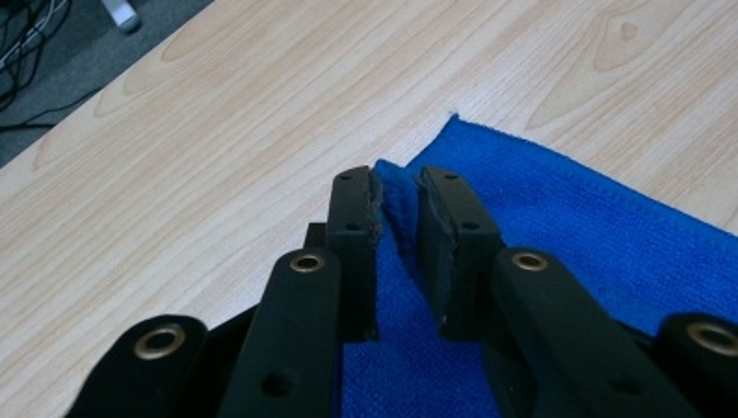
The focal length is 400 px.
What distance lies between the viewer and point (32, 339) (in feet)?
0.574

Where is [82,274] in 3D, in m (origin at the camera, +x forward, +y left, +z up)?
(0.182, 0.131, -0.030)

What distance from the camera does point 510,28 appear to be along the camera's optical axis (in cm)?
18.5

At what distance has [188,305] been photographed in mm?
165

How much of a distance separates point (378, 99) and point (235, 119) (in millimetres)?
72

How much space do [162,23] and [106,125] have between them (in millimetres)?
1305

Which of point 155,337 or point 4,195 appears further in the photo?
point 4,195

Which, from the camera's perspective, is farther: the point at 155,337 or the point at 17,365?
the point at 17,365

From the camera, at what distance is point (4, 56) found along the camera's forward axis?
54.14 inches

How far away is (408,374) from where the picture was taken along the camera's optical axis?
125mm

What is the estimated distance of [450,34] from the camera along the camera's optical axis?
7.51 inches

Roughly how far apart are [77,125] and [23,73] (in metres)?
1.532

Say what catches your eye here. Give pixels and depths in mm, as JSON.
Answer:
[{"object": "cloth", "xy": [579, 231], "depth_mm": 142}]

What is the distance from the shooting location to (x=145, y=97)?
0.712 feet

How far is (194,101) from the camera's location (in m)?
0.209

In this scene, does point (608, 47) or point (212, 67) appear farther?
point (212, 67)

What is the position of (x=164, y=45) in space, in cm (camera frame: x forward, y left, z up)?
(23.0, 11.7, 9.4)

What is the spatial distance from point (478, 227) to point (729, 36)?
6.33 inches
